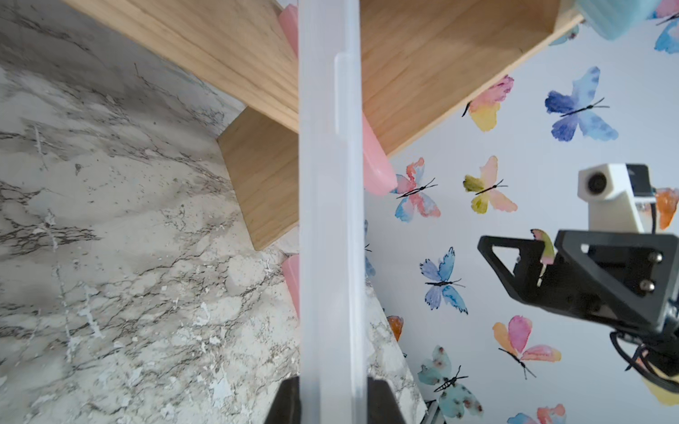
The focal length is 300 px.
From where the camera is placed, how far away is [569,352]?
0.598m

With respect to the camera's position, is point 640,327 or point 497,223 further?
point 497,223

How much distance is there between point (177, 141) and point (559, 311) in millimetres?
495

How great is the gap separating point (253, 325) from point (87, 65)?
35.9cm

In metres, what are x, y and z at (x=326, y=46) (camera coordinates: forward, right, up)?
(0.087, -0.004, 0.043)

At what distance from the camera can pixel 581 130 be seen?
0.614 meters

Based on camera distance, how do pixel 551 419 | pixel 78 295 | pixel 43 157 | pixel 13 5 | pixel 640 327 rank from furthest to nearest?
1. pixel 551 419
2. pixel 13 5
3. pixel 43 157
4. pixel 78 295
5. pixel 640 327

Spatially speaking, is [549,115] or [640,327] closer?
[640,327]

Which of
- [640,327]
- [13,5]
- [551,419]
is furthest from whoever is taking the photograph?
[551,419]

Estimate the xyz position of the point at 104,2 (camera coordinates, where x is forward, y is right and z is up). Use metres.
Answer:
(0.119, -0.093, 0.077)

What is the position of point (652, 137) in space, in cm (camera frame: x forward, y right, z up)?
(56.3, 55.6, 12.4)

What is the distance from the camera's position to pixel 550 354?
612 mm

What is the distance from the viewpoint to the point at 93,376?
8.75 inches

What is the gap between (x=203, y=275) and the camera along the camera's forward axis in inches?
13.86

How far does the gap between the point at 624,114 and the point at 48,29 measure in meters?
0.889

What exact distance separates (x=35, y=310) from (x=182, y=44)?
8.51 inches

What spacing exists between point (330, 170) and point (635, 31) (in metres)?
0.797

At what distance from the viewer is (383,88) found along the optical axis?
37.9 centimetres

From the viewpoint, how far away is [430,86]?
0.351 metres

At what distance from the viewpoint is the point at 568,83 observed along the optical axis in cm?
62.8

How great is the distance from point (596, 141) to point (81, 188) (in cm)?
81.0

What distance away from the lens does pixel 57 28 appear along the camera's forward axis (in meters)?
0.353
